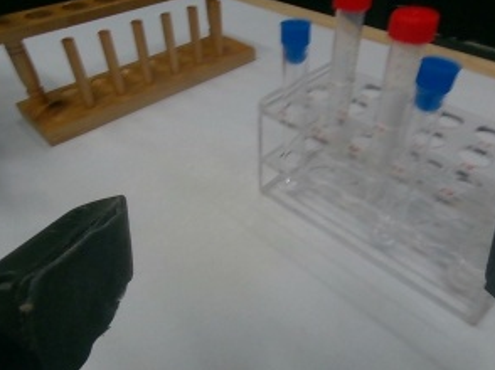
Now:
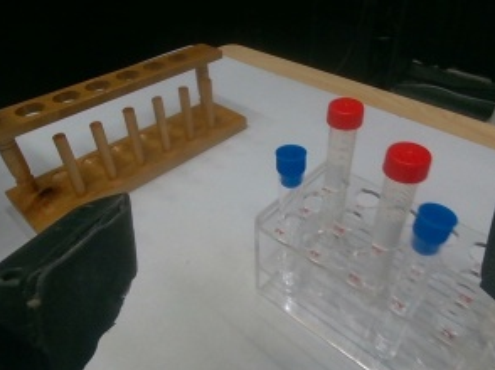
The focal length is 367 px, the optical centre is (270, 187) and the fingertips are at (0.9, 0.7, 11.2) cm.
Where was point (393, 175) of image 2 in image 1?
[398, 35]
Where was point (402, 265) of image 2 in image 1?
[405, 139]
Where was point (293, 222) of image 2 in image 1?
[297, 108]
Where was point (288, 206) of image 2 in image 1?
[293, 94]
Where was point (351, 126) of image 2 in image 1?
[357, 7]
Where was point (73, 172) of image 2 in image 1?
[83, 86]
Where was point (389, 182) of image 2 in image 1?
[395, 46]
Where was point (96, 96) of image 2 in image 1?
[104, 7]
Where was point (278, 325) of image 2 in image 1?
[280, 220]
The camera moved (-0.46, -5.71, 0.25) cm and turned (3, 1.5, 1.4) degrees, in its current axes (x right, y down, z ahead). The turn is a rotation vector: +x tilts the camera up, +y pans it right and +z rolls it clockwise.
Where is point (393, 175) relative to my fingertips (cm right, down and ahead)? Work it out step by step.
Same point in image 1: (398, 35)
Lens distortion: small
Without the rotation = (398, 35) rotated by (-3, -1.5, -1.4) degrees = (381, 55)
Shift in y = 55 - 175 = -120 px
Pixels from centre = 55 - 187 = -132 px
Depth = (focal length × move down - pixels from centre × move ahead) / shift = (367 × (-5.71) - (-132) × 0.25) / (-120) = (-2095.57 - (-33)) / (-120) = -2062.57 / (-120) = 17.2 cm
Right of the camera = (x - centre x) × depth / focal length = (393 - 270) × 17.2 / 367 = 5.8 cm
Down from the camera = (y - centre y) × depth / focal length = (175 - 187) × 17.2 / 367 = -0.6 cm
From the fingertips = (right, down, depth) - fingertips = (5.8, -0.6, 17.2) - (0.9, 0.7, 11.2) = (4.9, -1.3, 6.0) cm
Between the fingers? no
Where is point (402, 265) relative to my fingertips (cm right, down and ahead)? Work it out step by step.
Same point in image 1: (405, 139)
Lens distortion: small
Without the rotation = (405, 139) rotated by (-3, -1.5, -1.4) degrees = (393, 156)
Shift in y = 156 - 265 = -109 px
Pixels from centre = 156 - 187 = -31 px
Depth = (focal length × move down - pixels from centre × move ahead) / shift = (367 × (-5.71) - (-31) × 0.25) / (-109) = (-2095.57 - (-7.75)) / (-109) = -2087.82 / (-109) = 19.2 cm
Right of the camera = (x - centre x) × depth / focal length = (402 - 270) × 19.2 / 367 = 6.9 cm
Down from the camera = (y - centre y) × depth / focal length = (265 - 187) × 19.2 / 367 = 4.1 cm
From the fingertips = (right, down, depth) - fingertips = (6.9, 4.1, 19.2) - (0.9, 0.7, 11.2) = (6.0, 3.4, 8.0) cm
Between the fingers? no
